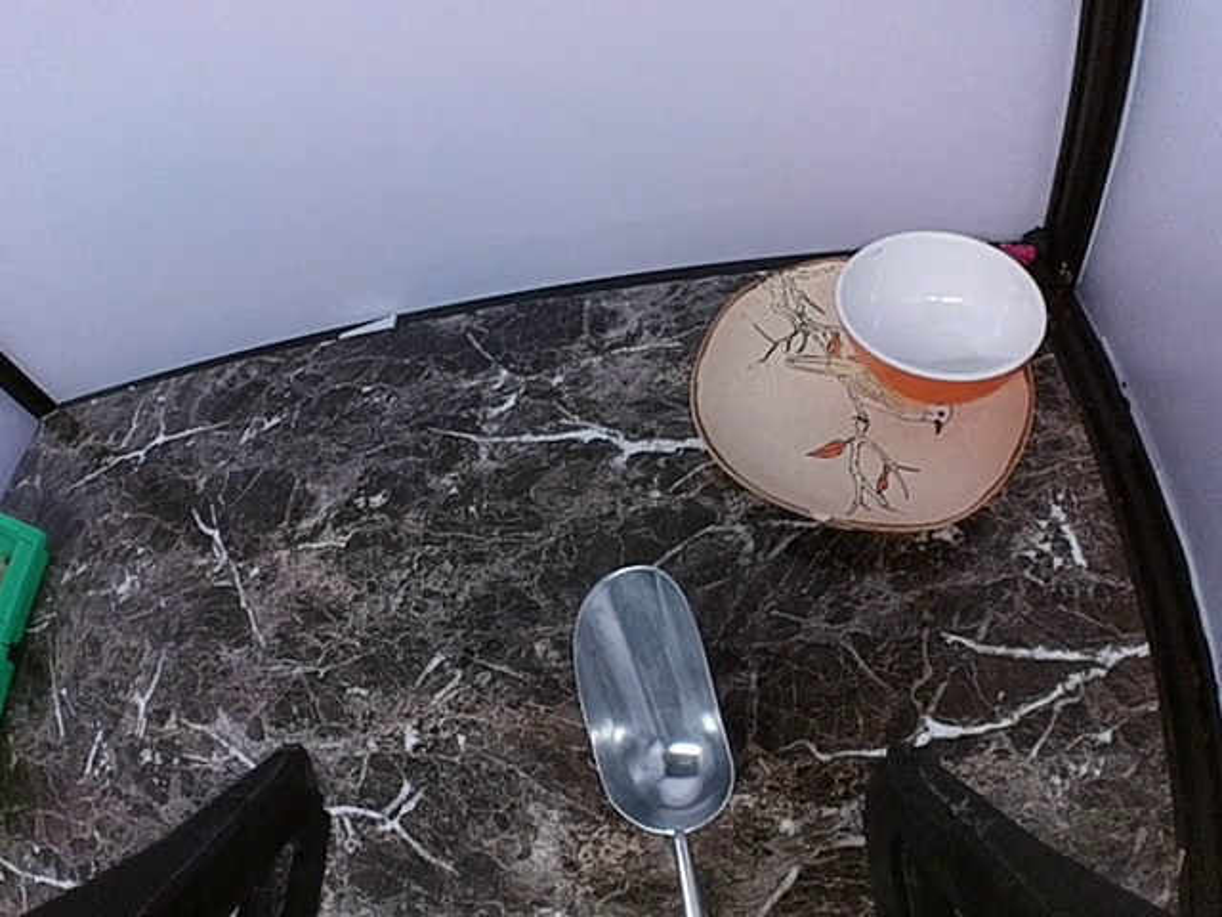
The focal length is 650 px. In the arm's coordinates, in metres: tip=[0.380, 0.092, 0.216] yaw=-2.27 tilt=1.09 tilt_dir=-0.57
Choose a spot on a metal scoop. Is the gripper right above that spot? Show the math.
Metal scoop: pixel (653, 703)
Spot straight below the gripper: (712, 839)
Error right in the picture ≈ -0.018 m
Error up in the picture ≈ 0.057 m
Picture right, in the arm's axes = (cos(yaw), sin(yaw)) = (cos(-2.27), sin(-2.27)) = (-0.644, -0.765)
Picture up, in the arm's axes = (-sin(yaw), cos(yaw)) = (0.765, -0.644)
Move = error right · picture right + error up · picture up = -0.018 · (-0.644, -0.765) + 0.057 · (0.765, -0.644) = (0.055, -0.023) m
Target = tip + move = (0.380, 0.092) + (0.055, -0.023) = (0.435, 0.069) m
Distance to move = √(0.055² + (-0.023)²) = 0.060 m
Lined up (within 0.02 m)? 0.060 ≥ 0.02, so no
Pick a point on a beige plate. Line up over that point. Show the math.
Beige plate: pixel (783, 421)
Spot straight below the gripper: (712, 839)
Error right in the picture ≈ 0.060 m
Error up in the picture ≈ 0.215 m
Picture right, in the arm's axes = (cos(yaw), sin(yaw)) = (cos(-2.27), sin(-2.27)) = (-0.644, -0.765)
Picture up, in the arm's axes = (-sin(yaw), cos(yaw)) = (0.765, -0.644)
Move = error right · picture right + error up · picture up = 0.060 · (-0.644, -0.765) + 0.215 · (0.765, -0.644) = (0.126, -0.184) m
Target = tip + move = (0.380, 0.092) + (0.126, -0.184) = (0.506, -0.092) m
Distance to move = √(0.126² + (-0.184)²) = 0.223 m
Lined up already (within 0.02 m)? 0.223 ≥ 0.02, so no
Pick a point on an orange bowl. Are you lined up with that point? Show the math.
Orange bowl: pixel (940, 316)
Spot straight below the gripper: (712, 839)
Error right in the picture ≈ 0.164 m
Error up in the picture ≈ 0.251 m
Picture right, in the arm's axes = (cos(yaw), sin(yaw)) = (cos(-2.27), sin(-2.27)) = (-0.644, -0.765)
Picture up, in the arm's axes = (-sin(yaw), cos(yaw)) = (0.765, -0.644)
Move = error right · picture right + error up · picture up = 0.164 · (-0.644, -0.765) + 0.251 · (0.765, -0.644) = (0.086, -0.287) m
Target = tip + move = (0.380, 0.092) + (0.086, -0.287) = (0.466, -0.195) m
Distance to move = √(0.086² + (-0.287)²) = 0.300 m
Lined up (within 0.02 m)? 0.300 ≥ 0.02, so no
